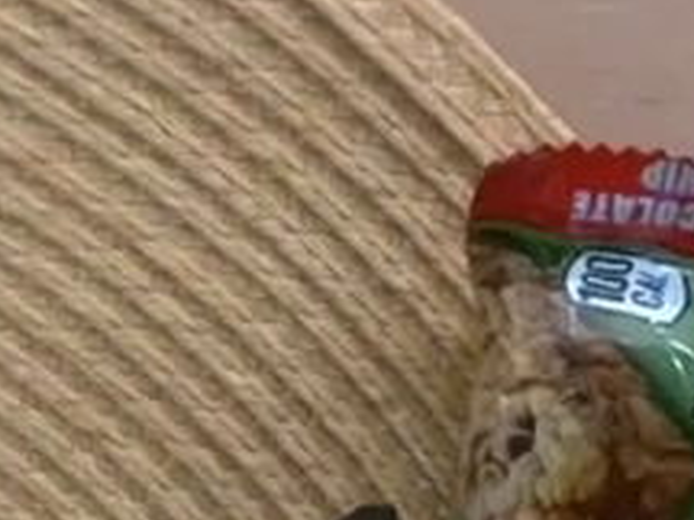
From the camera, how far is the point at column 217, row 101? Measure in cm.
About 12.4cm

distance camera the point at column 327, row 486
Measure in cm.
About 12.4cm

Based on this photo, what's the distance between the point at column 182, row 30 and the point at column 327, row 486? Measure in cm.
About 5.5cm

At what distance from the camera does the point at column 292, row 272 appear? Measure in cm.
About 12.4cm

